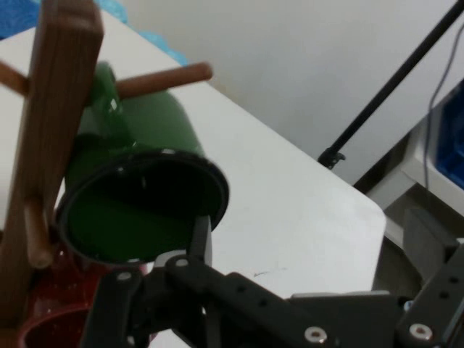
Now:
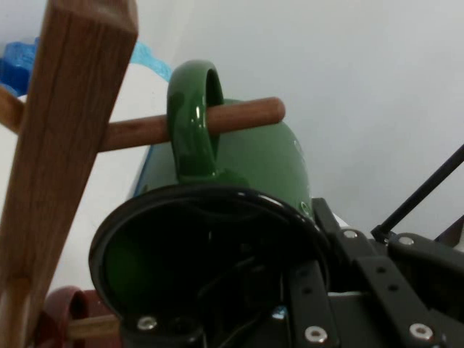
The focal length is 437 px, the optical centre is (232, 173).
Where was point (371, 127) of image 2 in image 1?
[317, 56]
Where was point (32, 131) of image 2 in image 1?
[39, 98]
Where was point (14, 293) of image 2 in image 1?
[32, 208]
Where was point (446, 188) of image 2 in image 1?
[384, 109]
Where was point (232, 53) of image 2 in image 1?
out of view
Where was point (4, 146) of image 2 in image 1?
out of view
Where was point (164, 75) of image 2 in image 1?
[115, 17]
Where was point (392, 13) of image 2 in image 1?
out of view
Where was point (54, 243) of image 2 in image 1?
[56, 172]
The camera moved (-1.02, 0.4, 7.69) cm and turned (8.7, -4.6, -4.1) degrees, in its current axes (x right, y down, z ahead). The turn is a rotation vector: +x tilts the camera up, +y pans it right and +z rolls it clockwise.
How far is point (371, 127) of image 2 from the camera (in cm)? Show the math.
Same point in image 1: (317, 56)
Lens distortion: small
With the camera's turn undone = (317, 56) rotated by (-8.7, 4.6, 4.1) degrees = (357, 131)
Shift in x = 357 - 371 = -14 px
Pixels from centre = 357 - 232 = 125 px
Depth = (focal length * move right - pixels from centre * move ahead) / shift = (437 * (-1.02) - 125 * 7.69) / (-14) = (-445.74 - 961.25) / (-14) = -1406.99 / (-14) = 100.5 cm
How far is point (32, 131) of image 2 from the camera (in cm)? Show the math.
Same point in image 1: (39, 98)
Lens distortion: small
With the camera's turn undone = (39, 98) rotated by (-8.7, 4.6, 4.1) degrees = (86, 155)
Shift in x = 86 - 32 = 54 px
Pixels from centre = 86 - 232 = -146 px
Depth = (focal length * move right - pixels from centre * move ahead) / shift = (437 * (-1.02) - (-146) * 7.69) / 54 = (-445.74 - (-1122.74)) / 54 = 677 / 54 = 12.5 cm
